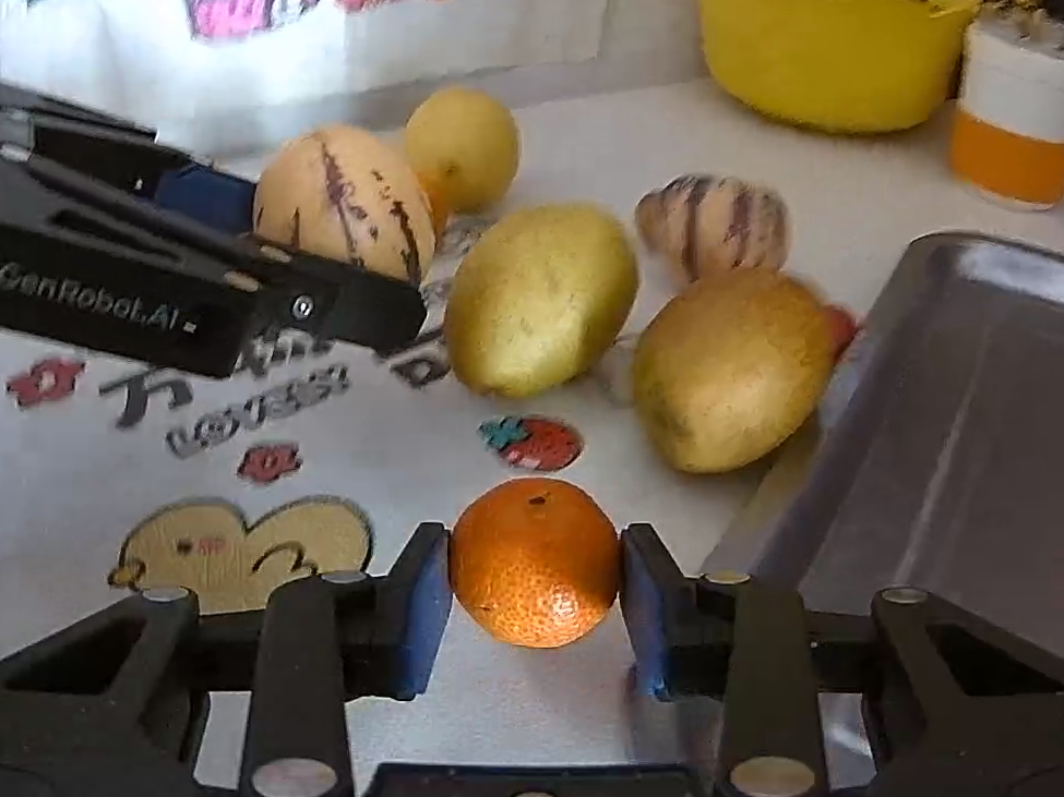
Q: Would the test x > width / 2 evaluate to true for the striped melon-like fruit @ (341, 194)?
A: no
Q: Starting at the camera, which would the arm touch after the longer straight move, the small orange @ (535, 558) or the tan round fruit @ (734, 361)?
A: the tan round fruit
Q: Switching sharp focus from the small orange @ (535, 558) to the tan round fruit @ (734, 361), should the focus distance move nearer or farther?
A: farther
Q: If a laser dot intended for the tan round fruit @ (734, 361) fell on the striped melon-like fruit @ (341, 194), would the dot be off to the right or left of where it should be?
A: left
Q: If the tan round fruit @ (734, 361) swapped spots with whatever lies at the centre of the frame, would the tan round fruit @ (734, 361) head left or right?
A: left
